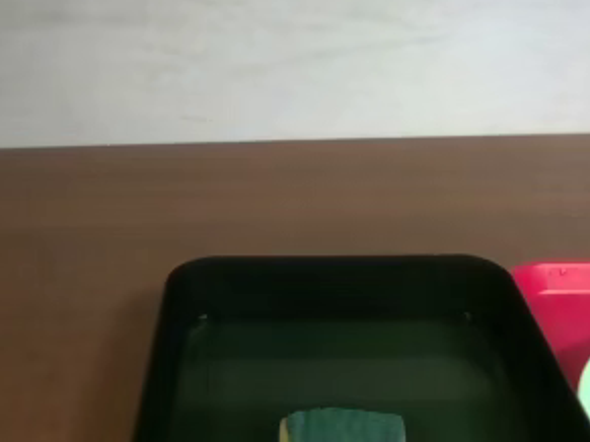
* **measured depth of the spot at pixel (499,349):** 356 mm
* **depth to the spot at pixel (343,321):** 378 mm
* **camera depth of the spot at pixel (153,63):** 588 mm
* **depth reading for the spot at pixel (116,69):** 589 mm
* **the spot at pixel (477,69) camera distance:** 609 mm
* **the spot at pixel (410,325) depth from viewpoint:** 377 mm
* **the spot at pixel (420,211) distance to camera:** 502 mm
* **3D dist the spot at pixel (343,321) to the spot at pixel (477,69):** 333 mm
